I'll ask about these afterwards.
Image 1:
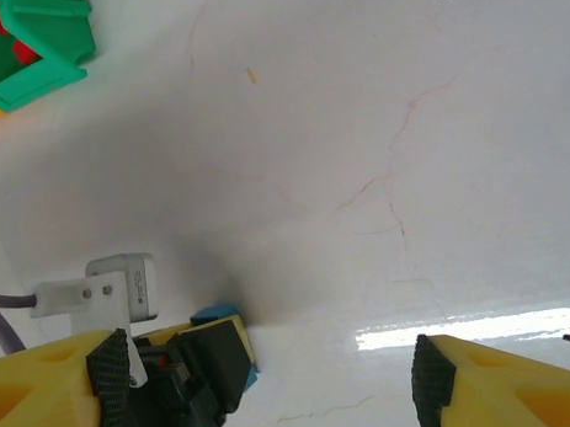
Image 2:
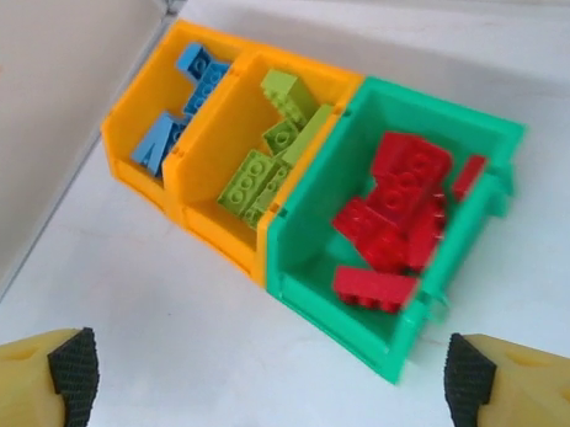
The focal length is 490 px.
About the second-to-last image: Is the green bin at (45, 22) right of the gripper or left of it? Left
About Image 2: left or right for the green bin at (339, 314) Right
